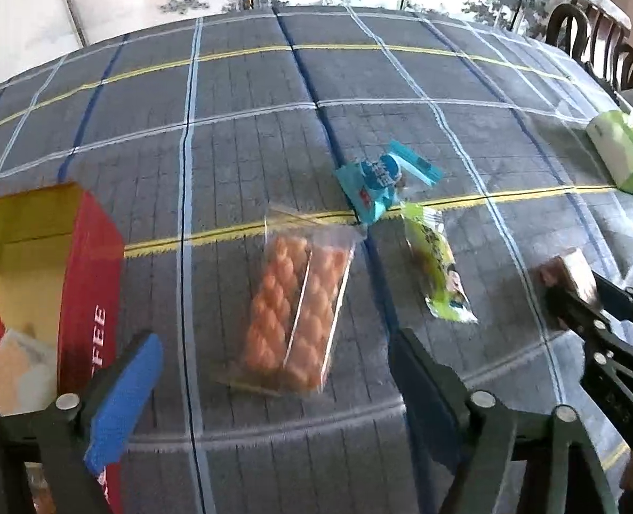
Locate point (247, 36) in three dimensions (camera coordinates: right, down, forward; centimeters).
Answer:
(-7.0, -24.8, 30.3)

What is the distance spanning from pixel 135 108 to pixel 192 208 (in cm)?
13.6

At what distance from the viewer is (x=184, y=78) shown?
256mm

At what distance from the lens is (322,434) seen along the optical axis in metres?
0.136

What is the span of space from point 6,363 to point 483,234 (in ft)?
0.944

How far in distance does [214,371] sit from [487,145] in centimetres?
26.3

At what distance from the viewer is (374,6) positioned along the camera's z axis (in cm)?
78.3

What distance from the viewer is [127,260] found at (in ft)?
0.549

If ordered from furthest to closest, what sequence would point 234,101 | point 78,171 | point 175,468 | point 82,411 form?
point 234,101 > point 78,171 > point 175,468 > point 82,411

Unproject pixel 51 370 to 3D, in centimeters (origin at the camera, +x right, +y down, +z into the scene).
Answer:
(-11.5, 5.3, 10.4)

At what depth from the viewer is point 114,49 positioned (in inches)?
11.52

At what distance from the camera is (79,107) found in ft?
0.768

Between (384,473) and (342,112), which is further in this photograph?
(342,112)

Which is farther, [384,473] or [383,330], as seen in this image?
[383,330]

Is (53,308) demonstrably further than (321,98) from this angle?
No

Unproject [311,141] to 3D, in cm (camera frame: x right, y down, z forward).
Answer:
(-0.3, -8.1, 22.1)

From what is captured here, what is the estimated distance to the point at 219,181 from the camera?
198mm

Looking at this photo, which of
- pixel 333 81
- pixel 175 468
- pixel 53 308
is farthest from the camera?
pixel 333 81

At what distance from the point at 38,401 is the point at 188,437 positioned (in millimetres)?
73

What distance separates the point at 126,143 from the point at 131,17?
75.1 cm

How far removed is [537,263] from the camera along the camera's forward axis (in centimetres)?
19.1

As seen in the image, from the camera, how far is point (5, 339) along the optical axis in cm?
10.7

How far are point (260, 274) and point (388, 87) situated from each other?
213 millimetres
